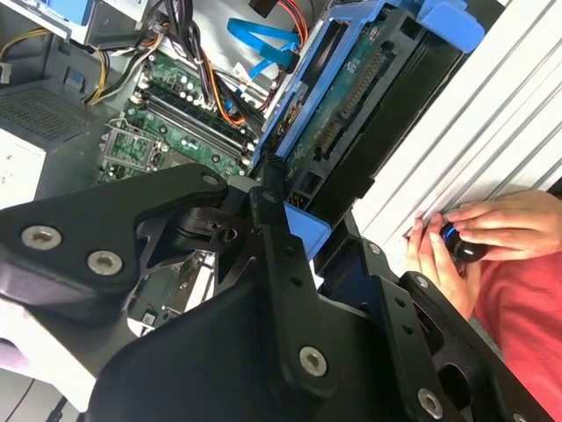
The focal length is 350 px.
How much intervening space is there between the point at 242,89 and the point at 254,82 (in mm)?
15

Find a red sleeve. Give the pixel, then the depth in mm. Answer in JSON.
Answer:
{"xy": [518, 308], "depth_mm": 618}

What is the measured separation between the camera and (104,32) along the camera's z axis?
0.940ft

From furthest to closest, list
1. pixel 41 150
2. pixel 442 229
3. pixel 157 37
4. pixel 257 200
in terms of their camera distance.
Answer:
pixel 442 229 > pixel 157 37 > pixel 41 150 > pixel 257 200

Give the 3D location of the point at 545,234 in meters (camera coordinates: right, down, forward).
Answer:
(0.328, 0.031, 0.424)

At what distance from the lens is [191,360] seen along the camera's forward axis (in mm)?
61

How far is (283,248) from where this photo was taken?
3.50 inches

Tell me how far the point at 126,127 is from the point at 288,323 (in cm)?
43.7

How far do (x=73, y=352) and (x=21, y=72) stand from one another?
1.453 feet

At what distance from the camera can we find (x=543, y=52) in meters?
0.40

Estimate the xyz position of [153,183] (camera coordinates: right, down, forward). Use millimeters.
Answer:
(-34, -7, 95)

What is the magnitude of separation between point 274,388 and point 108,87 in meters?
0.46

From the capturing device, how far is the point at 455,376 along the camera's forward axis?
96mm

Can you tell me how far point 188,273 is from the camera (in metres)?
0.49

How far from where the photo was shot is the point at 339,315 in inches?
3.41

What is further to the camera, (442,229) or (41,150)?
(442,229)

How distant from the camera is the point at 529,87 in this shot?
41.6cm

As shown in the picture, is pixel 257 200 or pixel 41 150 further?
pixel 41 150
